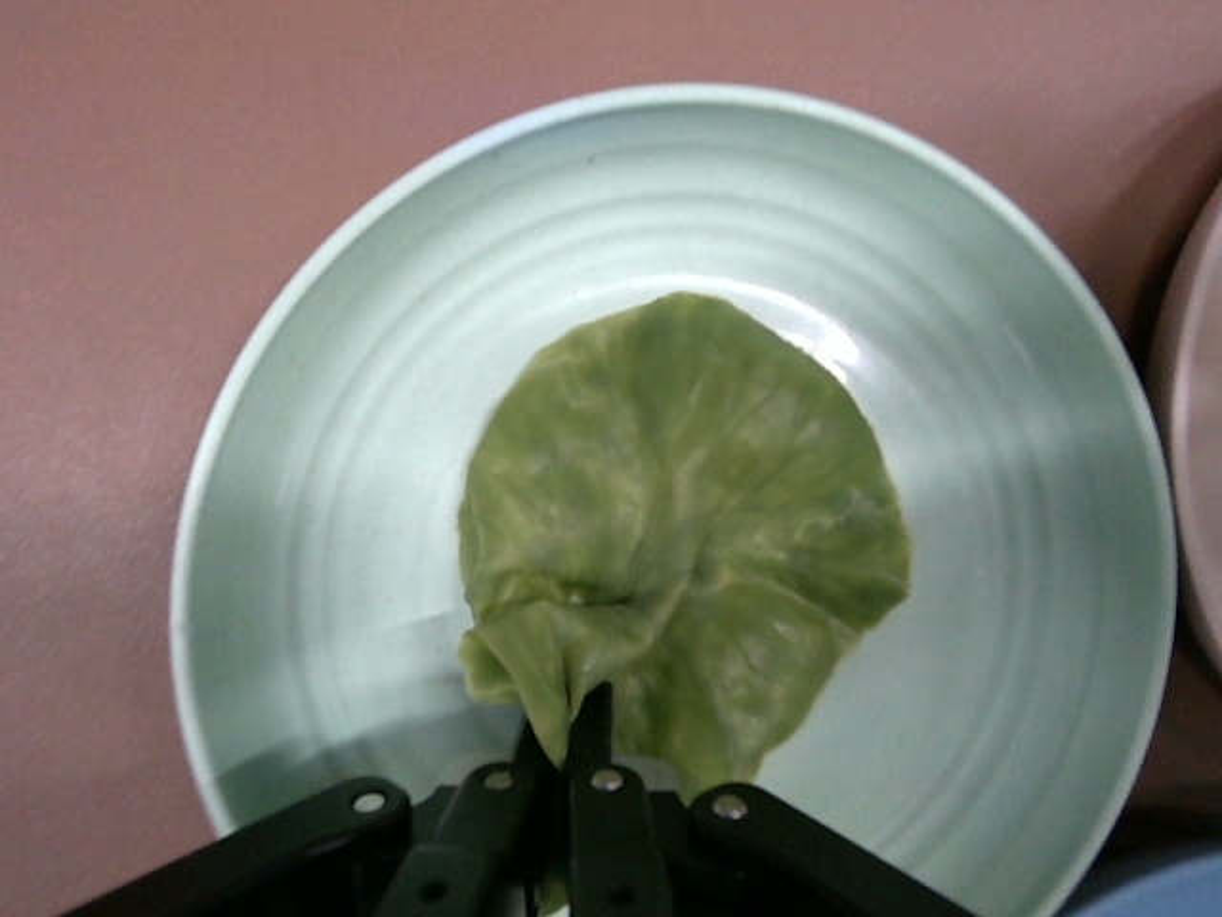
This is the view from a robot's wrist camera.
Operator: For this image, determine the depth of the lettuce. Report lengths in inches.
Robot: 5.8
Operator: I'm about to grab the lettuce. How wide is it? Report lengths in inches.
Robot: 3.4
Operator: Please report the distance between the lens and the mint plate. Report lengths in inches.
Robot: 5.9
